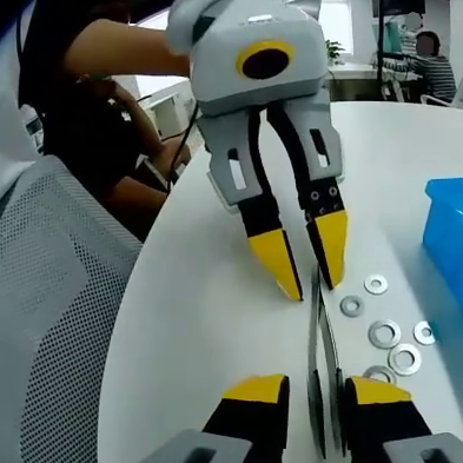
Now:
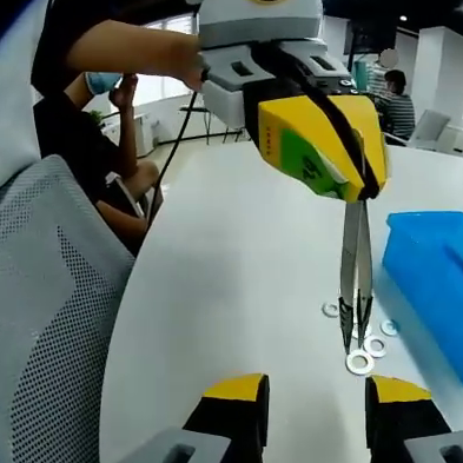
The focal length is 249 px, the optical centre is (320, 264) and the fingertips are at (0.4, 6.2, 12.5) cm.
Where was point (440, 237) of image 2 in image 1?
out of view
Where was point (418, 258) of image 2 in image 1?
out of view
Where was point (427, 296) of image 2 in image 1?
out of view
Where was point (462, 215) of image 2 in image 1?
out of view
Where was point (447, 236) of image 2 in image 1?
out of view
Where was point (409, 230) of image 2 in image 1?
[454, 201]
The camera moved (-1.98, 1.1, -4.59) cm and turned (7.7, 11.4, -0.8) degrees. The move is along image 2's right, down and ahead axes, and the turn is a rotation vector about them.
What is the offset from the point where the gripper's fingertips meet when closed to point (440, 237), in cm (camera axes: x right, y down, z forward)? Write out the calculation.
Match in image 1: out of view, so can't triangulate
Depth by eye: about 26.4 cm
Right of the camera: about 13.9 cm
Down from the camera: about -3.2 cm
From the fingertips = (right, down, depth) - fingertips = (13.9, -3.2, 26.4) - (0.4, 6.2, 12.5) = (13.5, -9.4, 13.9) cm
Would closing now pinch that exact spot? no
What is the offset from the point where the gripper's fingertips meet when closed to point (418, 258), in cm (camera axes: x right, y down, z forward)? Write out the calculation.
Match in image 1: out of view, so can't triangulate
Depth by eye: about 19.1 cm
Right of the camera: about 8.0 cm
Down from the camera: about -0.5 cm
From the fingertips = (right, down, depth) - fingertips = (8.0, -0.5, 19.1) - (0.4, 6.2, 12.5) = (7.6, -6.7, 6.6) cm
Would closing now pinch that exact spot? no
